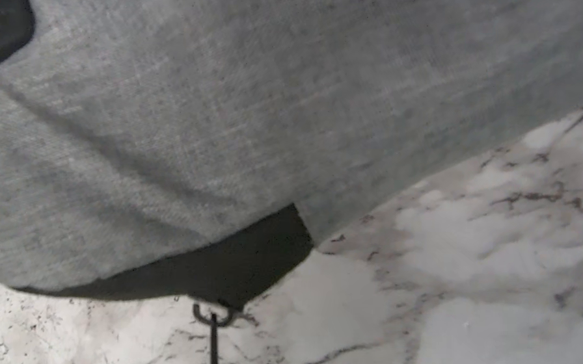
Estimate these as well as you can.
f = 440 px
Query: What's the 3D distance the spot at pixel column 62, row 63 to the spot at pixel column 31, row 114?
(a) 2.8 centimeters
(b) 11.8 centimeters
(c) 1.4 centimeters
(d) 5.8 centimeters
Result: c
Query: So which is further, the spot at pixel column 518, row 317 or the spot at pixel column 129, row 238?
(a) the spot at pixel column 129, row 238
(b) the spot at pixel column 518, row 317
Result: b
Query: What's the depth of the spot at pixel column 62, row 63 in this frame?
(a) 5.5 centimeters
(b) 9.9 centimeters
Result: b
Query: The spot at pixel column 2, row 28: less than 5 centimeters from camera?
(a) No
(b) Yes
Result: a
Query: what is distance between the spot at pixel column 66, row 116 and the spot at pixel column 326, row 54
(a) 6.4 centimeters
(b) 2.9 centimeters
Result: a
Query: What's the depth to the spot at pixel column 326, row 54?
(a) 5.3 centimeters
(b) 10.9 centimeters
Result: b
